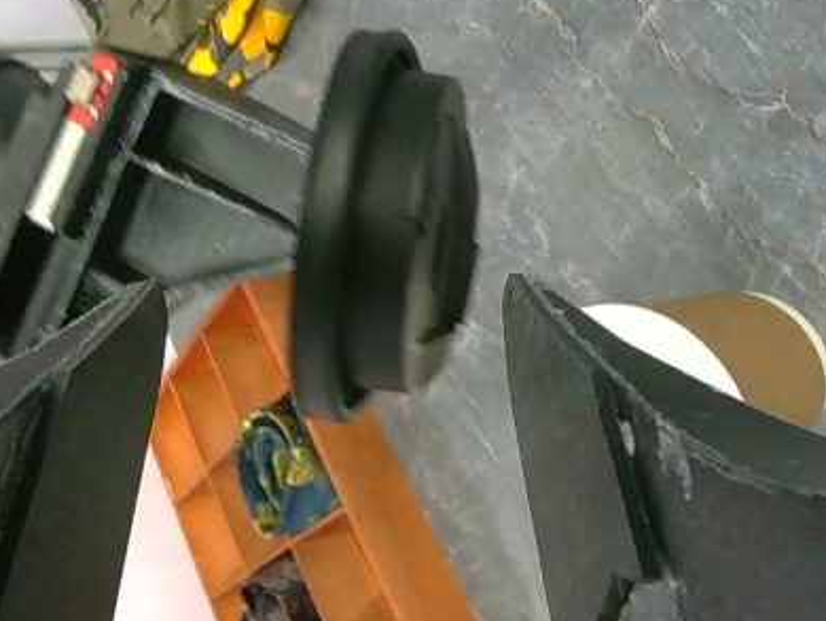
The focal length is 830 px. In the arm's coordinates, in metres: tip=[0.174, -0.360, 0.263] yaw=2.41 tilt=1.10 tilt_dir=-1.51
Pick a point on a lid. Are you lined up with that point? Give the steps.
Lid: at (388, 221)
Going straight down, the gripper lands at: (363, 288)
Error right in the picture: about 0.002 m
Error up in the picture: about 0.013 m
Picture right, in the arm's axes = (cos(yaw), sin(yaw)) = (cos(2.41), sin(2.41)) = (-0.744, 0.668)
Picture up, in the arm's axes = (-sin(yaw), cos(yaw)) = (-0.668, -0.744)
Move = error right * picture right + error up * picture up = 0.002 * (-0.744, 0.668) + 0.013 * (-0.668, -0.744) = (-0.010, -0.008) m
Goal = tip + move = (0.174, -0.360) + (-0.010, -0.008) = (0.164, -0.368) m
Length of the move = sqrt((-0.010)^2 + (-0.008)^2) = 0.013 m
Lined up (within 0.02 m)? 0.013 < 0.02, so yes
